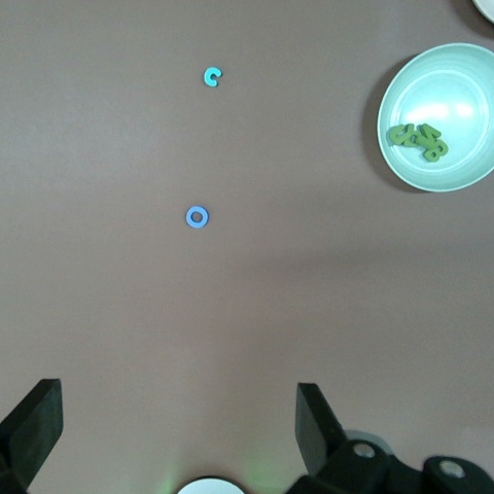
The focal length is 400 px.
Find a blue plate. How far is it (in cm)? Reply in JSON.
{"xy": [456, 87], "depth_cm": 56.2}
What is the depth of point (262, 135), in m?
0.586
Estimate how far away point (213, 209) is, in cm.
61.1
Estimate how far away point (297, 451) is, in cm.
70.4
